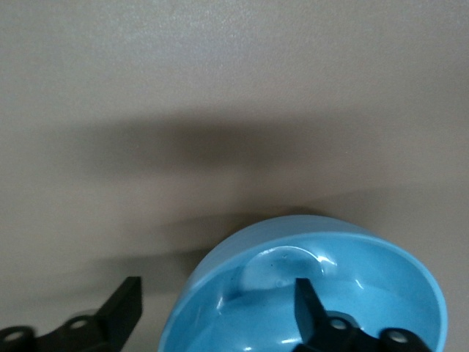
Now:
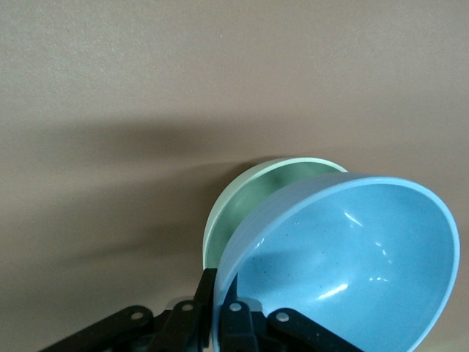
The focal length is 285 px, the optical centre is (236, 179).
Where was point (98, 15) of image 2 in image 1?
out of view
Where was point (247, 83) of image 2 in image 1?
out of view
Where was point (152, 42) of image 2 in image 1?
out of view
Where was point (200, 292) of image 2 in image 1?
on the gripper
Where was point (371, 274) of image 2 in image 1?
out of view
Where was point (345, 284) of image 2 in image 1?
out of view
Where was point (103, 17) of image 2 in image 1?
out of view
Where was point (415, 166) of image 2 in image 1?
out of view
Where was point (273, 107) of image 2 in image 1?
out of view
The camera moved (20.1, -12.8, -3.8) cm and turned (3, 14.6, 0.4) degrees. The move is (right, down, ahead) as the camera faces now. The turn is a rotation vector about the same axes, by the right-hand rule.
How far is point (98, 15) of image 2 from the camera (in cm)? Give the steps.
In image 1: out of view, so can't triangulate
Depth by eye ≈ 17.7 cm
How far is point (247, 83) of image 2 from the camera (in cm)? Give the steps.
In image 1: out of view, so can't triangulate
Depth by eye ≈ 21.9 cm
